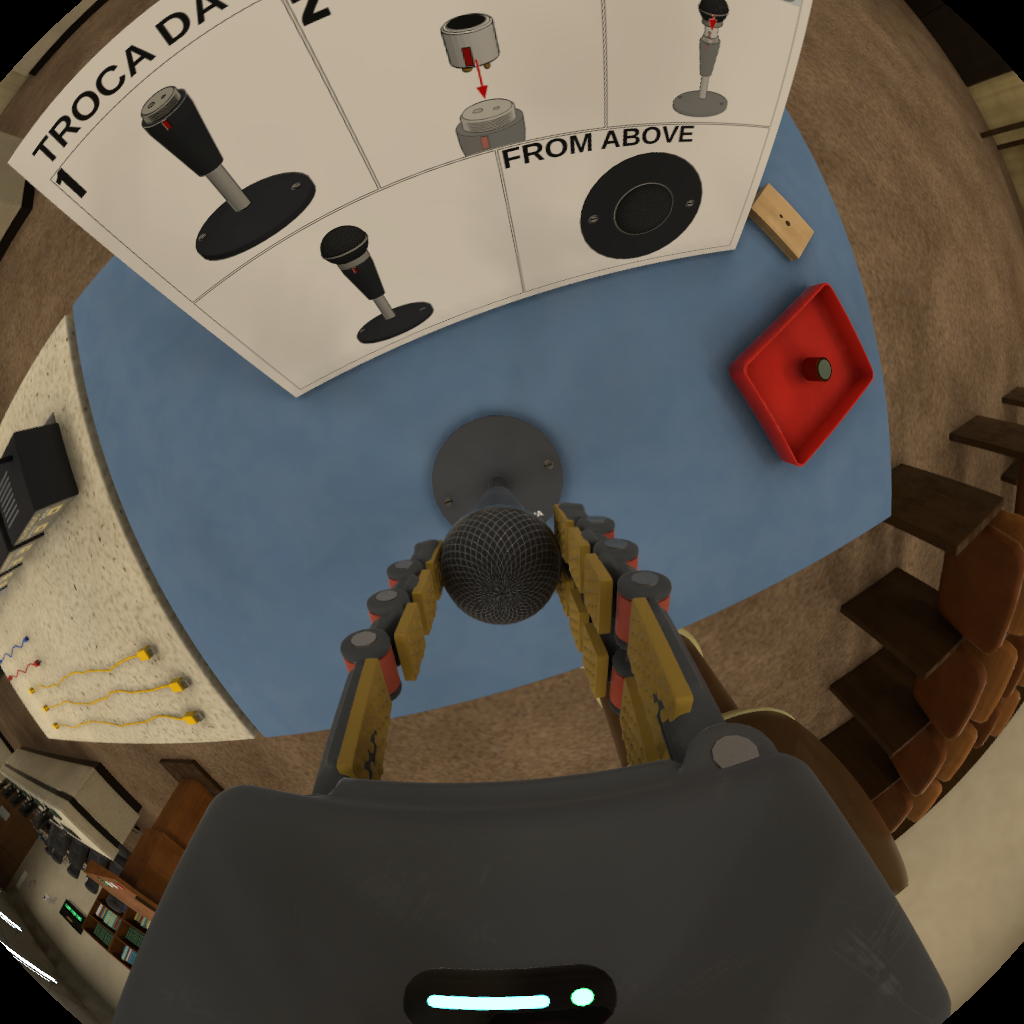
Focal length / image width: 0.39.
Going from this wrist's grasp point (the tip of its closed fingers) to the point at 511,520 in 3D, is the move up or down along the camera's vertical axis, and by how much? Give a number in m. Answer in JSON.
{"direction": "up", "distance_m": 0.022}

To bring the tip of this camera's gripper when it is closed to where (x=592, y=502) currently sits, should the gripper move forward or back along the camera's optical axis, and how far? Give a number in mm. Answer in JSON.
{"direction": "forward", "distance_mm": 182}

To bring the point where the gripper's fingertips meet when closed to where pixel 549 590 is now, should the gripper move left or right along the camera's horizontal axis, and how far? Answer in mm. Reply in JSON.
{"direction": "right", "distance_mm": 20}

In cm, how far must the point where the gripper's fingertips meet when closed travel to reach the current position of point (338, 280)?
20.9

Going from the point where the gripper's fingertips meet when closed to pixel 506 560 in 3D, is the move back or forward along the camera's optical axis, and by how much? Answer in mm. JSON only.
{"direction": "back", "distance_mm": 19}

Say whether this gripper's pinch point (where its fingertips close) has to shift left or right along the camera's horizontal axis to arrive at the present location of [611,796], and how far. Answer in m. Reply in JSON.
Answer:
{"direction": "right", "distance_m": 0.018}

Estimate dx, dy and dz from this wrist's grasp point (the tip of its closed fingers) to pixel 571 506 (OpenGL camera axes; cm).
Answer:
(3.0, 2.8, -0.4)

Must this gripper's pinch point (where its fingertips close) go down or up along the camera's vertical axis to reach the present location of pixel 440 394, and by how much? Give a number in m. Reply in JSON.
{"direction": "up", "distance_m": 0.121}

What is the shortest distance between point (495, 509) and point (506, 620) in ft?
0.149

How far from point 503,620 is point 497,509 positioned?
0.148ft

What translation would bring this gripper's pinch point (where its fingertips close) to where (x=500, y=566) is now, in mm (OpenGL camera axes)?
(0, 5, 19)

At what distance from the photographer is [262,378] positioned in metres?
0.302

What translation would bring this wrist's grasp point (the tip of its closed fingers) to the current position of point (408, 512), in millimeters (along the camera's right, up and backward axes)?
(-86, 25, -177)

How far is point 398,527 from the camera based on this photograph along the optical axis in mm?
348

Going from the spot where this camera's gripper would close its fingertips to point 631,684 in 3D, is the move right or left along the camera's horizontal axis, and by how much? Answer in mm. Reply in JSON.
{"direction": "right", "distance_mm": 37}

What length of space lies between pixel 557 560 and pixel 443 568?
0.047 metres

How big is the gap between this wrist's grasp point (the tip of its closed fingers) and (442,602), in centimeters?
22.2

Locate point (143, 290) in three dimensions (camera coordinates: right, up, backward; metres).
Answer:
(-0.401, 0.241, -0.258)

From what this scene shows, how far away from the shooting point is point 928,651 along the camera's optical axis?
2.914ft

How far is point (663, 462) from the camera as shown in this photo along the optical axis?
0.341 m
